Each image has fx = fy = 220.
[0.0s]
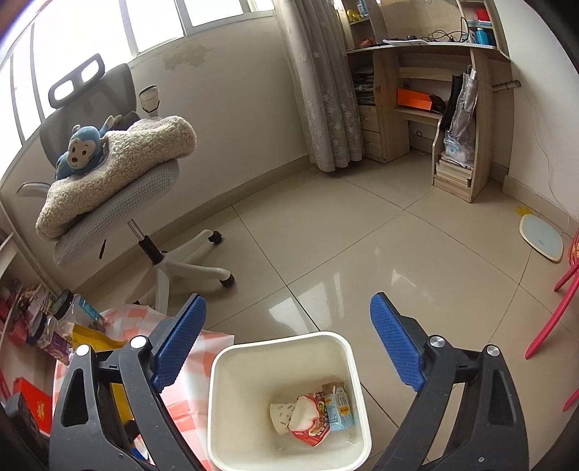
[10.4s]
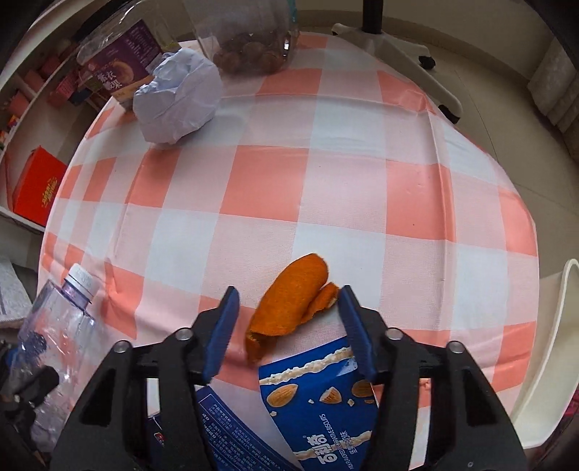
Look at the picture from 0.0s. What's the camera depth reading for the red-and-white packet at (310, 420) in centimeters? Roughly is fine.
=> 34 cm
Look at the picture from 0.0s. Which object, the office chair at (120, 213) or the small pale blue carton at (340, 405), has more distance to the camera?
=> The office chair
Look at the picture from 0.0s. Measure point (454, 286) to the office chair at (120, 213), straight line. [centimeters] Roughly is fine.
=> 96 cm
